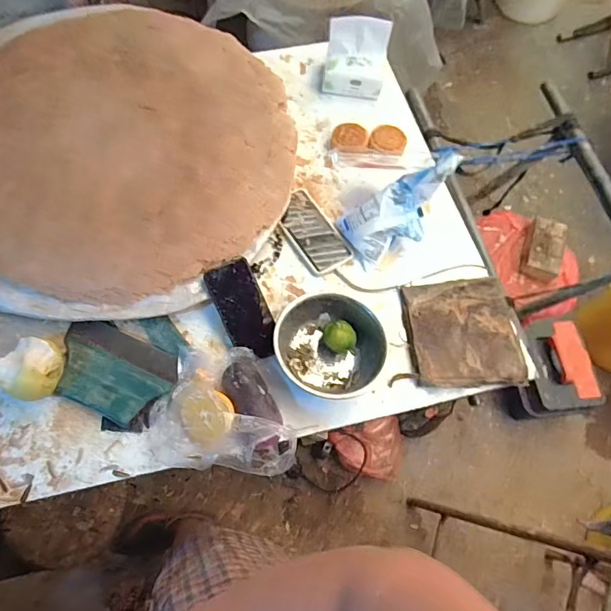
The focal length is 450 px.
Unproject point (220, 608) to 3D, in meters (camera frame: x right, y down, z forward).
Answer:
(-0.060, 0.215, 0.303)

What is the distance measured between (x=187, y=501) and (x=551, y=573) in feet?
3.35

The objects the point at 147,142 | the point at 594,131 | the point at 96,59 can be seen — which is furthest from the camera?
the point at 594,131

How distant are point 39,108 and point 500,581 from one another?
153.8cm

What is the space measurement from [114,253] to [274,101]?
412 millimetres

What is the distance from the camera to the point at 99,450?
612mm

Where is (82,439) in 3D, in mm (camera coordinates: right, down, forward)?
(-323, 194, 611)

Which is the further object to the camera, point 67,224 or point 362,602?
point 67,224

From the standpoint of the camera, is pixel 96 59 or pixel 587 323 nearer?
pixel 96 59

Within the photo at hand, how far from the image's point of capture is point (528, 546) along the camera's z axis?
1337mm

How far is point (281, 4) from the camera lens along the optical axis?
1.51 m

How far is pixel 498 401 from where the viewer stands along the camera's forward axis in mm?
1460

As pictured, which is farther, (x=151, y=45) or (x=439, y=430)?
(x=439, y=430)

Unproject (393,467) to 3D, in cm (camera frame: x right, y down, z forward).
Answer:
(24.2, 45.7, 127.9)

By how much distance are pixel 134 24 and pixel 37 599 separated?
1219 millimetres

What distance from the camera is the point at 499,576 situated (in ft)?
4.08

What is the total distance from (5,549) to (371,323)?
3.064 feet

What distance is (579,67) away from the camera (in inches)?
86.52

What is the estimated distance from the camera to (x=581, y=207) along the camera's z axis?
179.5 centimetres

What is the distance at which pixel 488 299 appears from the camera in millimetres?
792

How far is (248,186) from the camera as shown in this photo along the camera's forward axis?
2.530 ft

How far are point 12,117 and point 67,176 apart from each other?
6.53 inches

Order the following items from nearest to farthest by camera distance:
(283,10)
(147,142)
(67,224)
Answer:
(67,224) < (147,142) < (283,10)
